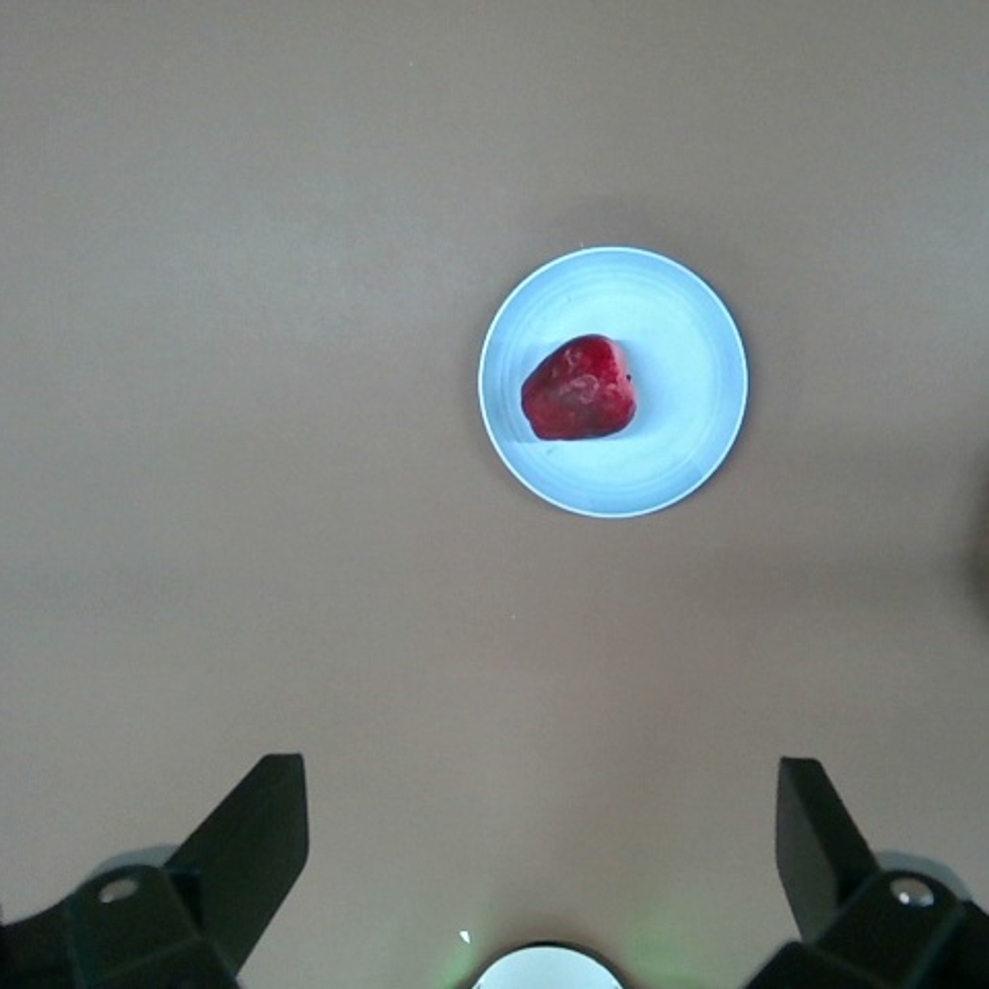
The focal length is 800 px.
[request] Which would leave less of the scene visible when the robot holds it up to its camera, the blue plate located at [633, 297] or the dark red apple located at [577, 396]?
(A) the blue plate
(B) the dark red apple
[reply] A
[request] Suppose you set the dark red apple located at [577, 396] and the blue plate located at [633, 297] one over the other. Which one could fully conceal the other beneath it, the dark red apple located at [577, 396] or the blue plate located at [633, 297]?
(A) the blue plate
(B) the dark red apple
[reply] A
